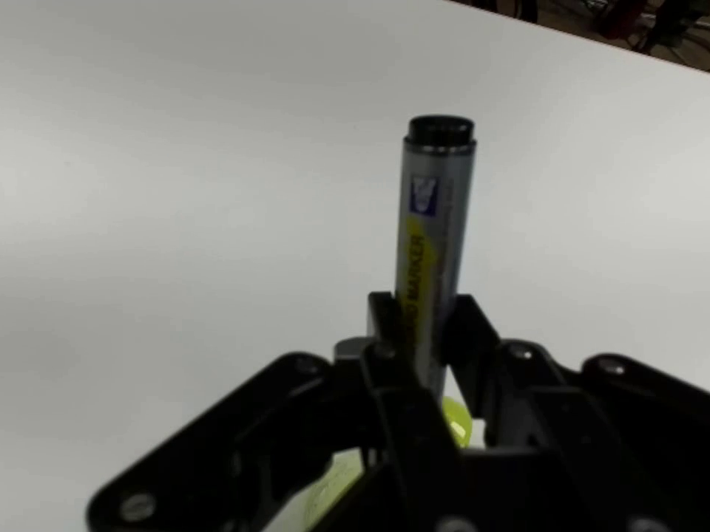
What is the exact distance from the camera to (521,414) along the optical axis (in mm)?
109

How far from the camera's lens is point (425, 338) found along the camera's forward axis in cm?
15.9

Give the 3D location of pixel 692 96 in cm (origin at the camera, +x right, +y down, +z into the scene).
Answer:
(26.1, -13.2, 43.6)

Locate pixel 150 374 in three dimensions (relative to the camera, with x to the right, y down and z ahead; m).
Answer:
(-0.125, 0.066, 0.326)

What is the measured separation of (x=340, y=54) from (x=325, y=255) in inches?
6.17

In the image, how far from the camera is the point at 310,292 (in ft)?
1.157

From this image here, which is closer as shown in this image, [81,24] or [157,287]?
[157,287]

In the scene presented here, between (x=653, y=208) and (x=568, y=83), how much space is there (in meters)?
0.113

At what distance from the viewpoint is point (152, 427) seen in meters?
0.318

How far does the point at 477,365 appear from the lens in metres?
0.140

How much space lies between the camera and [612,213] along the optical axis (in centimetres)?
39.8

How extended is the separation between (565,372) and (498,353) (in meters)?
0.016

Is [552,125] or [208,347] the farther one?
[552,125]

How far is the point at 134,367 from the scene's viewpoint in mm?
326

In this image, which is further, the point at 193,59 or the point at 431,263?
the point at 193,59

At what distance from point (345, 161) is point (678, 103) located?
266mm

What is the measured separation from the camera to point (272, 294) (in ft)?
1.145
